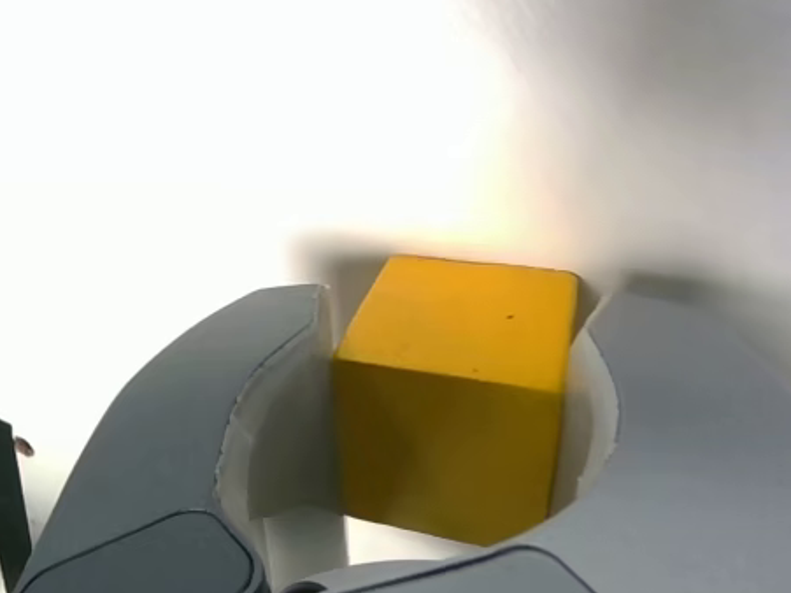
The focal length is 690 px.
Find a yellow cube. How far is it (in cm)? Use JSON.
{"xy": [455, 442], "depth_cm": 11.3}
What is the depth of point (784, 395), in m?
0.078
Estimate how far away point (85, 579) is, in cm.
7.0
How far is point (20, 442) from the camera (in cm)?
24.6
